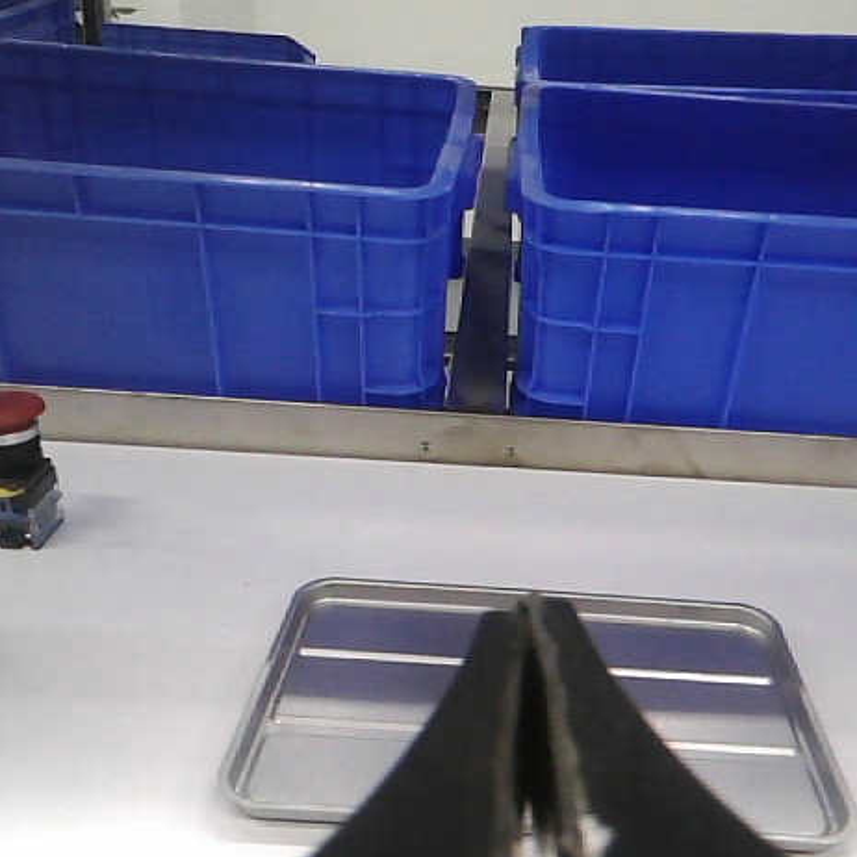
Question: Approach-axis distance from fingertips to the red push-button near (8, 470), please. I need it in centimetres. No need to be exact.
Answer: 30

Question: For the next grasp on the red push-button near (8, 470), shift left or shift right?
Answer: left

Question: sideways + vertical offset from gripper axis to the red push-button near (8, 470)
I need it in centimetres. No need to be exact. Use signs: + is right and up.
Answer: (-24, -10)

